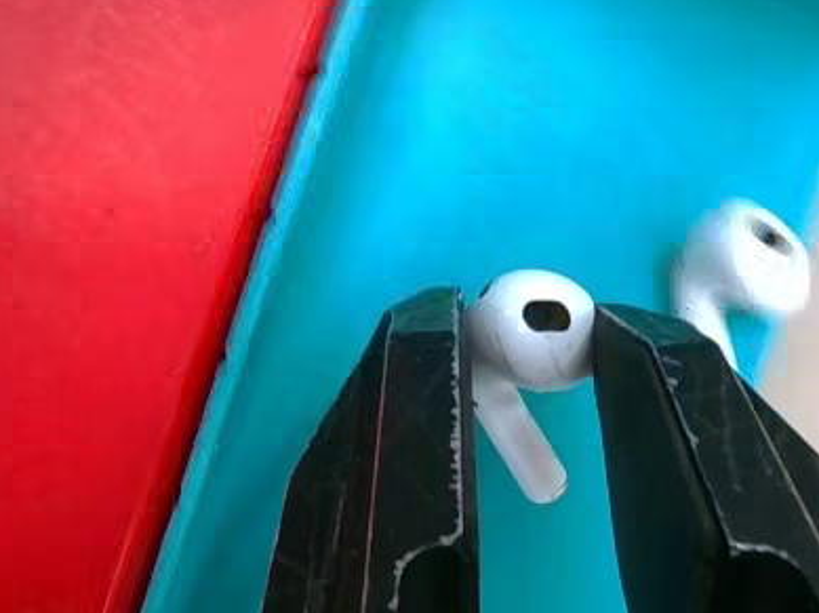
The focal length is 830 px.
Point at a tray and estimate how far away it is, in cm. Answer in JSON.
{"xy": [617, 3], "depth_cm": 12.7}
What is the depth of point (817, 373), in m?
0.134
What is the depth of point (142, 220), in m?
0.121
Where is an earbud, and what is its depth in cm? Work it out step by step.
Location: (744, 264)
Endpoints: (693, 231), (779, 318)
Apparent size = √((779 - 693)² + (318 - 231)²) = 122 px
Physical size ≈ 1.7 cm
Depth = focal length × physical size / apparent size = 830 × 1.7 / 122 = 11.6 cm
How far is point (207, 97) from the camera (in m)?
0.121
